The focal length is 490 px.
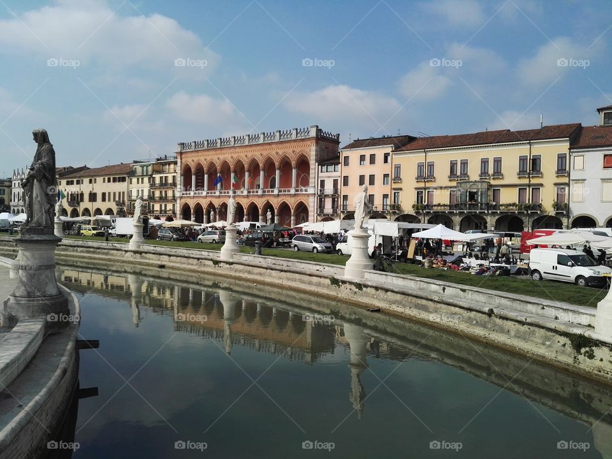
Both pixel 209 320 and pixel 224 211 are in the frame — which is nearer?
pixel 209 320

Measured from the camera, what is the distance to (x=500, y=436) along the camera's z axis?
312 inches

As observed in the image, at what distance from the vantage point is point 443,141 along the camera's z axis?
160 feet

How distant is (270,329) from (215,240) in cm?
2743

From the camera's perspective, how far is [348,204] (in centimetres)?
5372

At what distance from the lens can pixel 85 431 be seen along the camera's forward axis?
294 inches

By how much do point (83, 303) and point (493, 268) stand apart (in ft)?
55.5

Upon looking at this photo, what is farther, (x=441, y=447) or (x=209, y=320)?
(x=209, y=320)

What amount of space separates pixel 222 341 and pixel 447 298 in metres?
6.48

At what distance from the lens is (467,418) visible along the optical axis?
8555mm

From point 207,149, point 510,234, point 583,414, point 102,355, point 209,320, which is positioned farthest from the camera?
point 207,149

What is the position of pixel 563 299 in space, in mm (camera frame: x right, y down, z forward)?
(7278, 1993, 13758)

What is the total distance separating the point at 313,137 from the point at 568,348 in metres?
47.3

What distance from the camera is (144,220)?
152 ft

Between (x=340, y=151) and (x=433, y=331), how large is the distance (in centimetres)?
4183

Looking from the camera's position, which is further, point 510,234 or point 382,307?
point 510,234

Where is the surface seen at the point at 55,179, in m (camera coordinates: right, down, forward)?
(-4.75, -0.95, 9.23)

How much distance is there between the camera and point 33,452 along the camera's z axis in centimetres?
572

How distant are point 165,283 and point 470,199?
32056mm

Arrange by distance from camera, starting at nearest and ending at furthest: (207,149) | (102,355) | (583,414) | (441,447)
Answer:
(441,447) → (583,414) → (102,355) → (207,149)

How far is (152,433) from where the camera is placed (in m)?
7.54

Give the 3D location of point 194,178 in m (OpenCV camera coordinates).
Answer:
(-15.81, -7.30, 69.12)

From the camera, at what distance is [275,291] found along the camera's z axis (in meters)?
21.7
